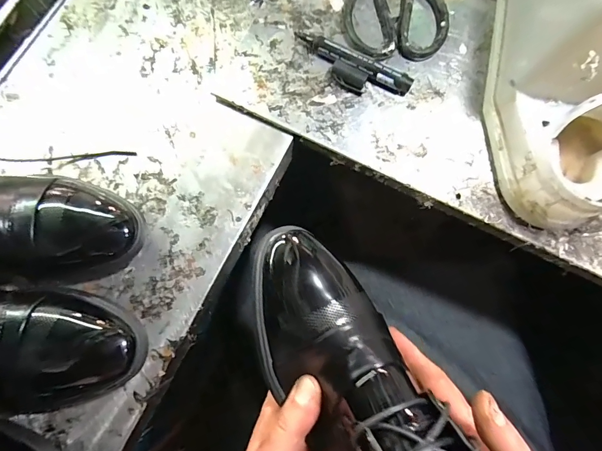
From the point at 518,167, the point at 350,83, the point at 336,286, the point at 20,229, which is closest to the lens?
the point at 336,286

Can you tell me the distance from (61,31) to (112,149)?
0.520 feet

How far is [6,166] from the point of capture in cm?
35.3

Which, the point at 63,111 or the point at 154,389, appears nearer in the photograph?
the point at 154,389

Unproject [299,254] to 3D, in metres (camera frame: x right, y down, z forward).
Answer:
(-0.001, 0.021, 0.258)

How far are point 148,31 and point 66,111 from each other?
0.399 feet

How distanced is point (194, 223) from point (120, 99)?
15.6cm

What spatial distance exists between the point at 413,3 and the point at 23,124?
422 mm

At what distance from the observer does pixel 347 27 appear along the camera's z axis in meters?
0.37

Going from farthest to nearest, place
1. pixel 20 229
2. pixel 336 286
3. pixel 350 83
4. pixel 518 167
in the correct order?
pixel 350 83, pixel 518 167, pixel 20 229, pixel 336 286

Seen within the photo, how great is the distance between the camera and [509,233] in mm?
339

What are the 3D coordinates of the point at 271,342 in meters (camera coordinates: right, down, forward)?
(-0.021, 0.081, 0.247)

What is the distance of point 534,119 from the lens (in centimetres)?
30.8

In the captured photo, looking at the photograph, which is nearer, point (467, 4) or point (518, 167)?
point (518, 167)

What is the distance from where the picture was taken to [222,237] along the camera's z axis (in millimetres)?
338

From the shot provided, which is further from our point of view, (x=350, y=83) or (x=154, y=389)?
(x=350, y=83)

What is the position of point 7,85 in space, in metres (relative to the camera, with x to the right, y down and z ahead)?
(-0.304, -0.145, 0.371)

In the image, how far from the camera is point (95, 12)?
15.46 inches

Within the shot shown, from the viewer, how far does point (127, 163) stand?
353mm

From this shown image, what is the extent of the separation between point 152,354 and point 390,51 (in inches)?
14.38

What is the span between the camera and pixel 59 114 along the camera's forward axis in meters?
0.37

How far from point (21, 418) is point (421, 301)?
1.488ft

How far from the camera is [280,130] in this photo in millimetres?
359
